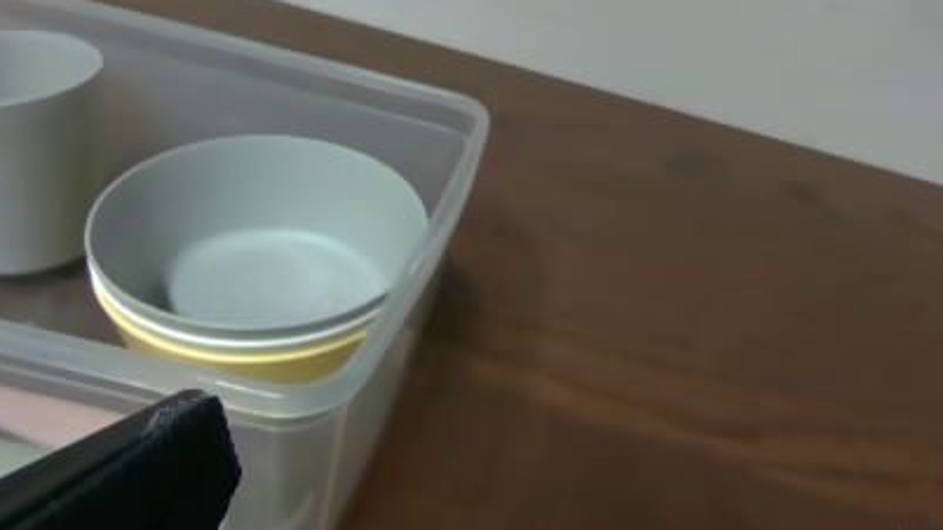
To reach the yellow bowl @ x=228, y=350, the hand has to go left.
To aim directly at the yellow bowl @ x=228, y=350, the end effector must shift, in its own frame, down.
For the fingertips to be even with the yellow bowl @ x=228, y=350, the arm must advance 12 cm.
